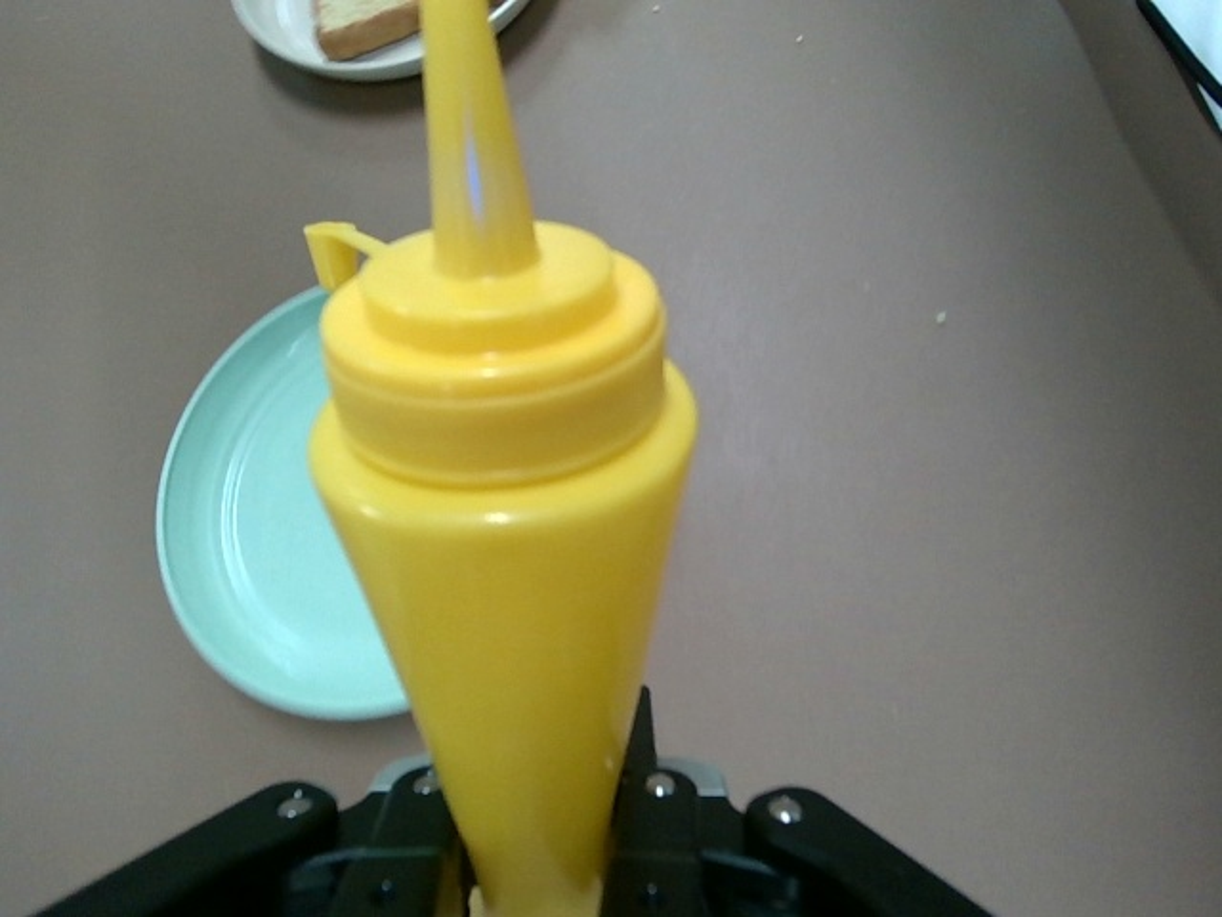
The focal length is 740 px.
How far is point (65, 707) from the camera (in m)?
0.333
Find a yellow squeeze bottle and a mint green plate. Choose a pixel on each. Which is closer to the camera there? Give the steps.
Yellow squeeze bottle: pixel (503, 440), depth ≈ 6.6 cm
Mint green plate: pixel (260, 583), depth ≈ 32.9 cm
Compare the depths: 6.6 < 32.9
Answer: yellow squeeze bottle
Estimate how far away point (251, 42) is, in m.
0.444
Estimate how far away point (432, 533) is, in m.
0.067
